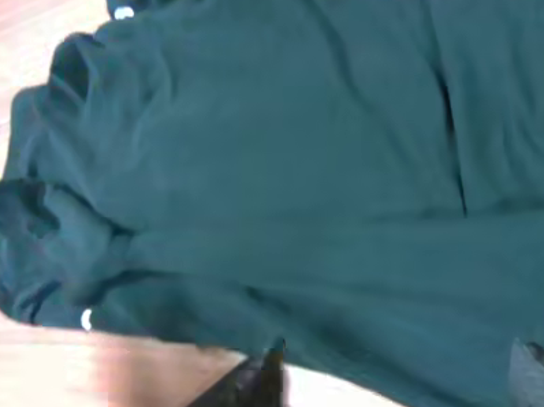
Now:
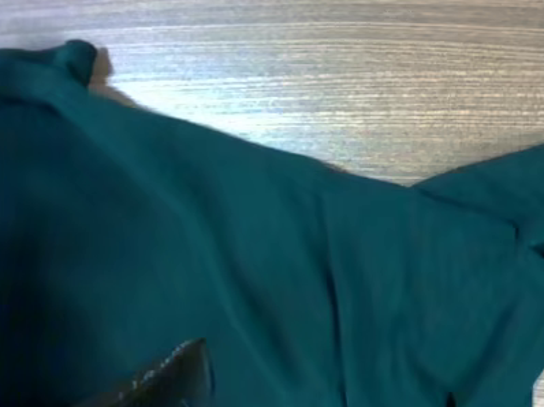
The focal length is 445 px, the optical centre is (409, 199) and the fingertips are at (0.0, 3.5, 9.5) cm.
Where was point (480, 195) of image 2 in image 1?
out of view
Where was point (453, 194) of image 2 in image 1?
out of view
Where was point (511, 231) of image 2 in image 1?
out of view
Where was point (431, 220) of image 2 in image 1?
[536, 4]
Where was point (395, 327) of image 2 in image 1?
[506, 109]
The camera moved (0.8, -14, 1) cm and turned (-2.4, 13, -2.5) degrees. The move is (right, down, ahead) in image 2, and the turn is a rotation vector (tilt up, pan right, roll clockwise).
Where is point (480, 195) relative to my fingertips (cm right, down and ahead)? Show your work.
Match in image 1: out of view, so can't triangulate
Estimated depth ≈ 26.6 cm
Right of the camera = (x − centre x) × depth / focal length = (480 − 409) × 26.6 / 445 = 4.2 cm
Down from the camera = (y − centre y) × depth / focal length = (195 − 199) × 26.6 / 445 = -0.2 cm
From the fingertips = (right, down, depth) − fingertips = (4.2, -0.2, 26.6) − (0.0, 3.5, 9.5) = (4.2, -3.7, 17.1) cm
Would closing now pinch that exact spot? no
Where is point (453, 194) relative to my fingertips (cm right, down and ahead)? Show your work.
Match in image 1: out of view, so can't triangulate
Estimated depth ≈ 26.8 cm
Right of the camera = (x − centre x) × depth / focal length = (453 − 409) × 26.8 / 445 = 2.6 cm
Down from the camera = (y − centre y) × depth / focal length = (194 − 199) × 26.8 / 445 = -0.3 cm
From the fingertips = (right, down, depth) − fingertips = (2.6, -0.3, 26.8) − (0.0, 3.5, 9.5) = (2.6, -3.8, 17.3) cm
Would closing now pinch that exact spot? no
